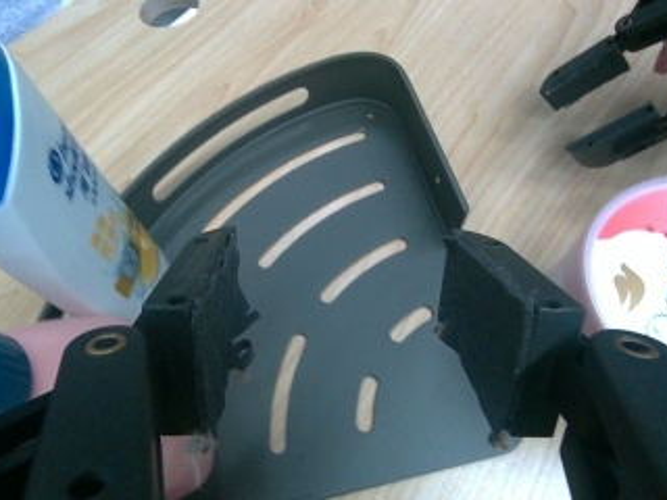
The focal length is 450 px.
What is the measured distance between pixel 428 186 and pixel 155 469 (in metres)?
0.236

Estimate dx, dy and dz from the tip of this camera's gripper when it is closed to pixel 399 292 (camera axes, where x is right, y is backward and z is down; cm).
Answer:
(3.2, -12.5, 1.6)

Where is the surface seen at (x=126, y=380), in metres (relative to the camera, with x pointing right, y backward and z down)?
(-0.029, -0.061, 0.018)

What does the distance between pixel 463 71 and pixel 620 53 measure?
9.6 cm

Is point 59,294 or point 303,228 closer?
point 59,294

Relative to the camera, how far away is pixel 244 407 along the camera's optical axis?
213 millimetres

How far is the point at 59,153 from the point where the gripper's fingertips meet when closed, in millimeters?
96

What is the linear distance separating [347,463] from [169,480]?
0.083 metres

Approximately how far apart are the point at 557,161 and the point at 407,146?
3.44 inches

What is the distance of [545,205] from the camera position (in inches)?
10.31

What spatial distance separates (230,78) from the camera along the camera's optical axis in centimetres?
31.8

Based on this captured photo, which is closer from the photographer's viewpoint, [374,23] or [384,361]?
[384,361]

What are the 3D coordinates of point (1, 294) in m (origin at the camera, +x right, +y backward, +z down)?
(-0.192, -0.245, 0.026)

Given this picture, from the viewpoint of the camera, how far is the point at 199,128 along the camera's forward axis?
9.66 inches

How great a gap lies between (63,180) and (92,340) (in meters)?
0.088

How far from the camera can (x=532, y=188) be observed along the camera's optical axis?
0.877ft

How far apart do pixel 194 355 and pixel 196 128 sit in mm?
199

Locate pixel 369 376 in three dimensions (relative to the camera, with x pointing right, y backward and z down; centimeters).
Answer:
(1.7, -21.9, 6.1)

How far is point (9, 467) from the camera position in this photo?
0.196 ft

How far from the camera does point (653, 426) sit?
0.184ft

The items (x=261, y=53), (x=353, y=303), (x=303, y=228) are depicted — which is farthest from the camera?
(x=261, y=53)

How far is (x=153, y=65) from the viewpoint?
329mm

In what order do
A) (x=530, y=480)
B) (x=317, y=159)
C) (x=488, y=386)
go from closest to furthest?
1. (x=488, y=386)
2. (x=530, y=480)
3. (x=317, y=159)

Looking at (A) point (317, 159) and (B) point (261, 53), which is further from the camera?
(B) point (261, 53)

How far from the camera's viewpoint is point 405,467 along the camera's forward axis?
7.86 inches

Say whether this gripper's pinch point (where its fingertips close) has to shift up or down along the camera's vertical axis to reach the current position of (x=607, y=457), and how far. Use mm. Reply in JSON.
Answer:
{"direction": "down", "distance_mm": 22}

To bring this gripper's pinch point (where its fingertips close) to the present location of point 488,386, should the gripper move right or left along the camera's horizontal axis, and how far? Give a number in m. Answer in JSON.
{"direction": "right", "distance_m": 0.028}
